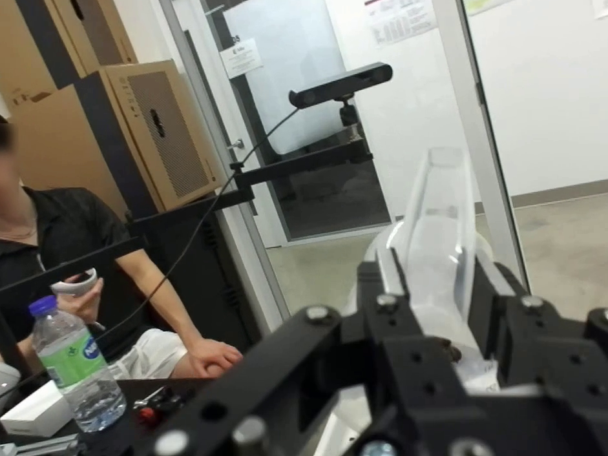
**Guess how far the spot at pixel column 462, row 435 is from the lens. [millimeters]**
Approx. 72 millimeters

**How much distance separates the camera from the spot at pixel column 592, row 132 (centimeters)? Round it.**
Approx. 261 centimeters

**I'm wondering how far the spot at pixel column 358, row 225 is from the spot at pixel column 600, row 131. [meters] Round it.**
Approx. 1.83 meters

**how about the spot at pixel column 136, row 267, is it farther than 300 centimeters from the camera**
No

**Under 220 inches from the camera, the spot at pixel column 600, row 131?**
Yes

